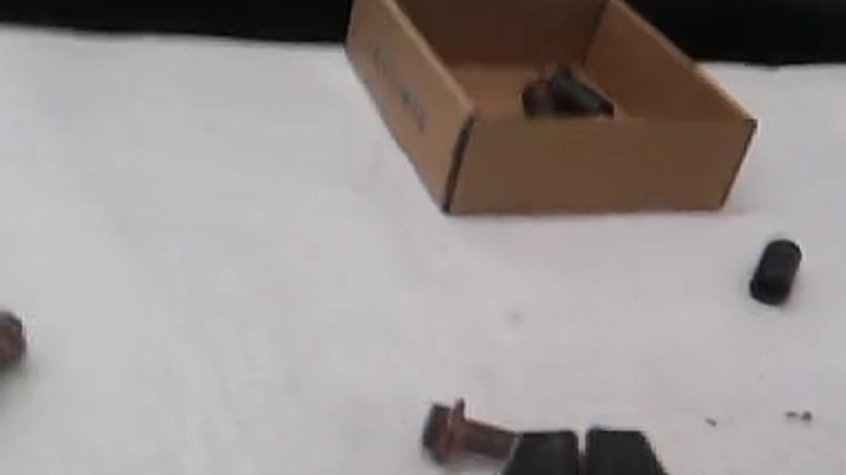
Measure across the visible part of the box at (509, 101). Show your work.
Physical size ≈ 18.9 cm
Edge pixels: (364, 84), (752, 130)
Size in the image = √((752 − 364)² + (130 − 84)²) = 391 px
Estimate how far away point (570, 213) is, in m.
0.495
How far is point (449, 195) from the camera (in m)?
0.461
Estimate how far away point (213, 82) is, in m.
0.516
